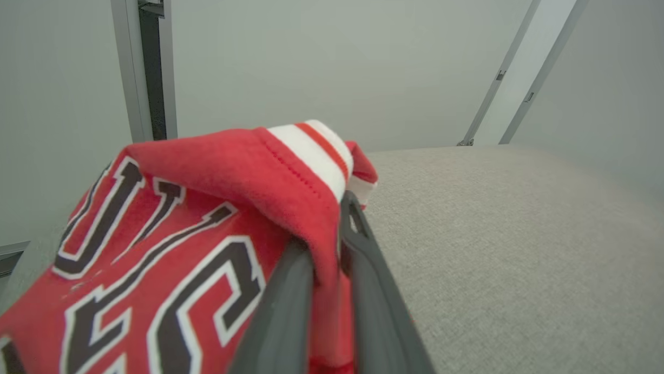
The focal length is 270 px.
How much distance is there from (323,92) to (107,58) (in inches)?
15.69

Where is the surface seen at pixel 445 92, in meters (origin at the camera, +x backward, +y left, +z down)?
(-0.864, -0.374, -0.310)

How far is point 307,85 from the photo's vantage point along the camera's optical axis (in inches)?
23.25

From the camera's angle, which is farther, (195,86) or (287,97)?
(287,97)

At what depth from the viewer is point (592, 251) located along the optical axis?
282mm

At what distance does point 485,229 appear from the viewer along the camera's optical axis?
0.28 meters

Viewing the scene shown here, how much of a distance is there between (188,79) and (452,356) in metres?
0.54

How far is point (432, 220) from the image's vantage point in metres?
0.27

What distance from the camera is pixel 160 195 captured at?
0.370ft

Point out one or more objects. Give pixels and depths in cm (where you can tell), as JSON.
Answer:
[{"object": "seat", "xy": [503, 235], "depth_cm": 27.4}, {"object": "jersey", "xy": [152, 251]}]

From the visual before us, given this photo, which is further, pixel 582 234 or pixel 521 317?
pixel 582 234

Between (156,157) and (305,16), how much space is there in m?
0.51

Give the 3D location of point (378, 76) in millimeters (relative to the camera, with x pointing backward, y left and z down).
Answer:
(-681, -120, -285)

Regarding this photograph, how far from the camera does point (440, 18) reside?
0.67 meters

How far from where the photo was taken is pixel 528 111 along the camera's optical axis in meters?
0.83

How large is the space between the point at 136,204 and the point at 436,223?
0.808 feet

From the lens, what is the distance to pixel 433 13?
2.132 ft

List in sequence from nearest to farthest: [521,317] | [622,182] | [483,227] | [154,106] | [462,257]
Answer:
[521,317] → [462,257] → [483,227] → [154,106] → [622,182]
